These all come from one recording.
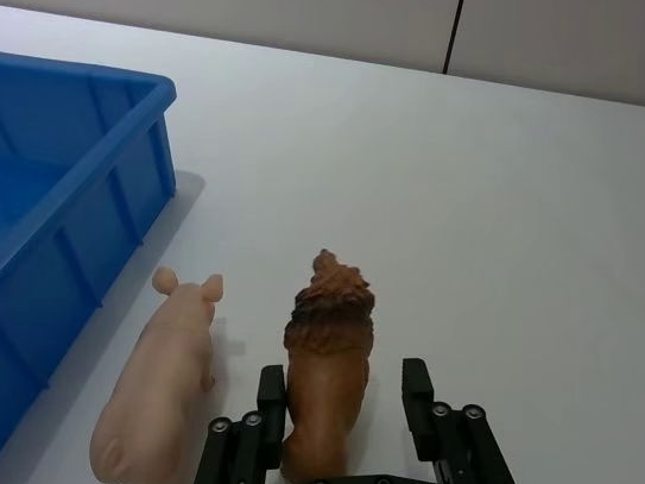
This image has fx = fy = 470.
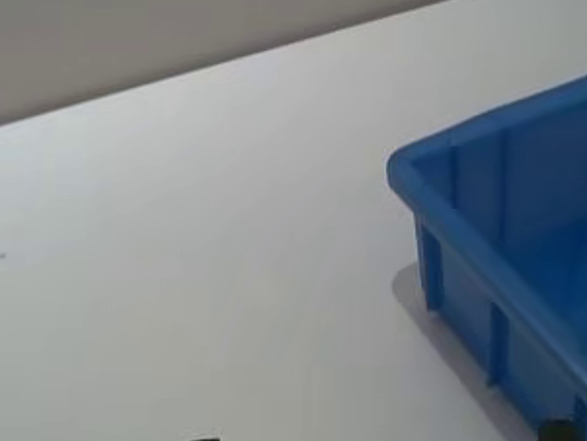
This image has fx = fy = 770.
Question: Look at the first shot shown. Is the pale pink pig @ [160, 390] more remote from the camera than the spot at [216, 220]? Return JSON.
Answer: {"estimate": false}

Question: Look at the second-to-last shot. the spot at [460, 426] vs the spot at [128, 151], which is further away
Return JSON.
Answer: {"estimate": "spot at [128, 151]"}

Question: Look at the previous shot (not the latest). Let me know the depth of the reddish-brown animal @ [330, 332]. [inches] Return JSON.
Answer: {"estimate_in": 6.2}

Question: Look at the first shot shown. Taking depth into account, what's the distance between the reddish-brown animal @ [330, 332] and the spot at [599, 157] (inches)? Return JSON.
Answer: {"estimate_in": 12.1}

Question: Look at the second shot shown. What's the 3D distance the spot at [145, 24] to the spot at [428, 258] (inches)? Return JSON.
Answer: {"estimate_in": 10.6}

